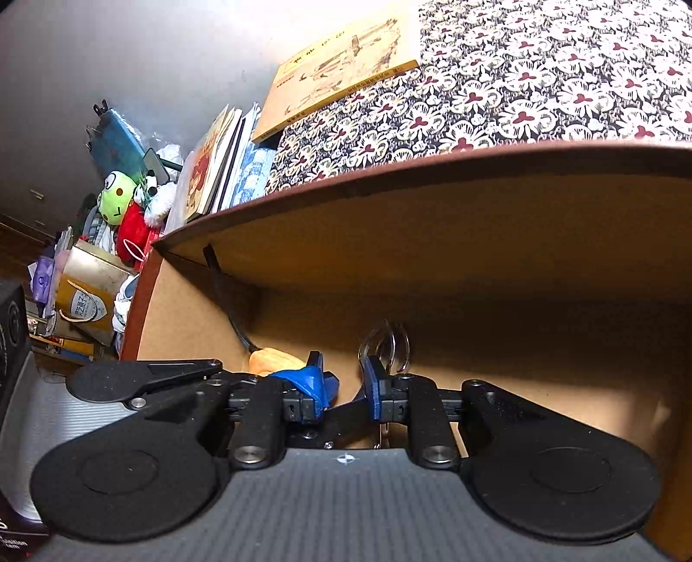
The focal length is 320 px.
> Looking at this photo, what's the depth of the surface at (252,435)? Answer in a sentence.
From the viewpoint of this photo, the surface at (252,435) is 2.4 inches away.
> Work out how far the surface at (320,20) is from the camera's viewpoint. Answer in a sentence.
Looking through the camera, the surface at (320,20) is about 13.9 inches away.
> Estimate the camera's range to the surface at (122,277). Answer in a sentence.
Measured from the camera, the surface at (122,277) is 24.1 inches away.
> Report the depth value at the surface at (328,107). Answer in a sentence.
In camera coordinates, the surface at (328,107) has a depth of 12.7 inches.
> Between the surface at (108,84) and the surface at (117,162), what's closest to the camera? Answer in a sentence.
Measured from the camera, the closer of the surface at (108,84) and the surface at (117,162) is the surface at (108,84).
